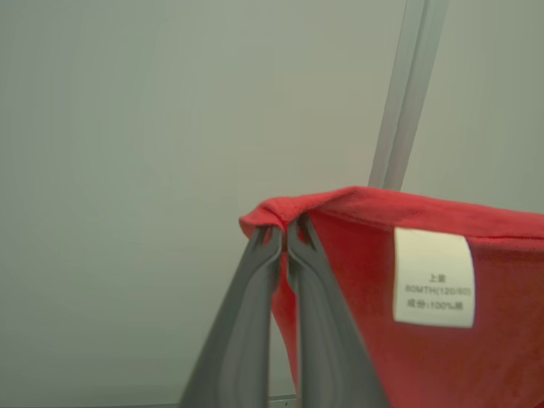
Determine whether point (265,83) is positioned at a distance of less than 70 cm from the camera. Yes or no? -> Yes
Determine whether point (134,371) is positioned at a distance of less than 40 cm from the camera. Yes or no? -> No
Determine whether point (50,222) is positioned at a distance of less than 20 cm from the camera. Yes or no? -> No
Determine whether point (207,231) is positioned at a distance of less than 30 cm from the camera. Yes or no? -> No
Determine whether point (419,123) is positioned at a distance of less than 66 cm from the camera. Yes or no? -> Yes
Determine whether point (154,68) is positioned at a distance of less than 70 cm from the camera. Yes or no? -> Yes
